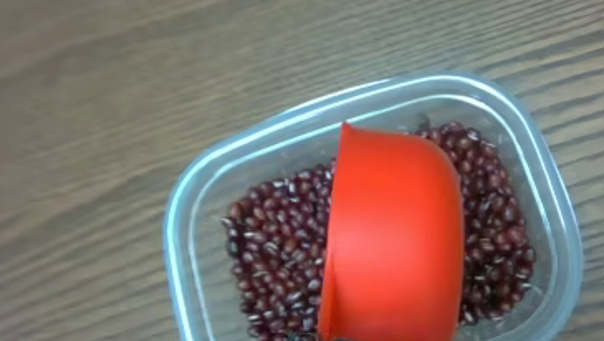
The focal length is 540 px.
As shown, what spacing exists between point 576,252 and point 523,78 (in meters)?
0.116

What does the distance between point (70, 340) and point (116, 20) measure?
0.658ft

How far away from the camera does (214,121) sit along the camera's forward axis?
12.59 inches

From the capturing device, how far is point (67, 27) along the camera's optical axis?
0.368m

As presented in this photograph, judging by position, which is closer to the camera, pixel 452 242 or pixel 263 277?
pixel 452 242

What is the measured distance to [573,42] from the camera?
0.872ft

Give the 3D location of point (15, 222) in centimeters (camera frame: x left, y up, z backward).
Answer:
(18.1, -3.3, -35.0)

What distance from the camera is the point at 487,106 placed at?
0.208 meters

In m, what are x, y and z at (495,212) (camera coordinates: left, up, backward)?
(-0.084, -0.018, -0.227)

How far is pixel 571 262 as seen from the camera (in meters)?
0.183

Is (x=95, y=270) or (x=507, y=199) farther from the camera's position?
(x=95, y=270)

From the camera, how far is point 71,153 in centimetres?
34.7

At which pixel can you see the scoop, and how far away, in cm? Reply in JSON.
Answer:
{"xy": [391, 249], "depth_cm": 12.2}

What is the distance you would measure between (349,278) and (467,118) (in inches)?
5.09

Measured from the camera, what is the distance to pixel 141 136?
333 mm

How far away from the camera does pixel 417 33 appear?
0.957 ft

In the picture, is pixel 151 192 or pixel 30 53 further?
pixel 30 53

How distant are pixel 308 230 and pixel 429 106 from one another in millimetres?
82
